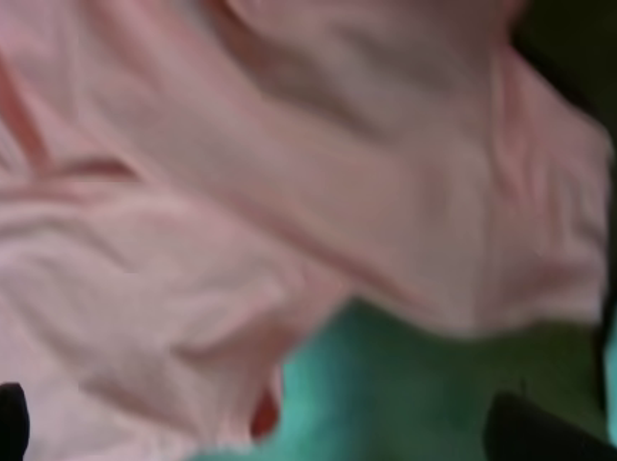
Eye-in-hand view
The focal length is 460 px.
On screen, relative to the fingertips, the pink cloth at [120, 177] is higher.
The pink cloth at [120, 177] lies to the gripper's left.
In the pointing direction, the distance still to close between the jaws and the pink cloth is 17.4 centimetres.
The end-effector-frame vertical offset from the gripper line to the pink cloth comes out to 0.5 centimetres up.
